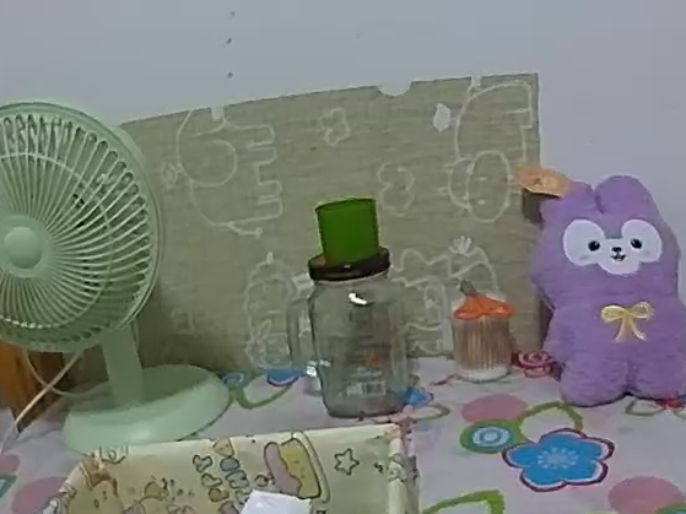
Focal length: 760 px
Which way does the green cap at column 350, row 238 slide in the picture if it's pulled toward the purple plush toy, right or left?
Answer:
right
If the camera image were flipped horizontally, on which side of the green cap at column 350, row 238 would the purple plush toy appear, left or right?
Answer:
left
